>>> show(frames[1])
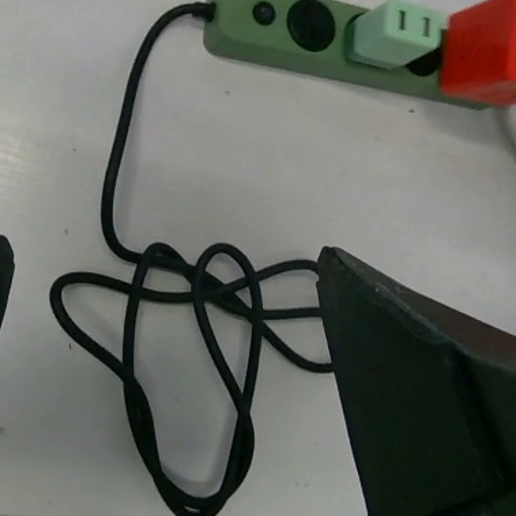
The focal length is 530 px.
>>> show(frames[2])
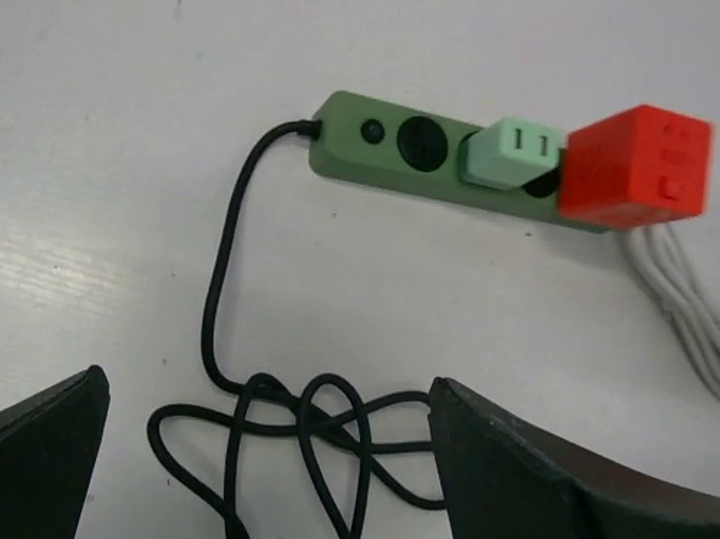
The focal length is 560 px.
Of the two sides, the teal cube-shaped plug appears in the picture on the right.
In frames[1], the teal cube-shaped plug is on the right.
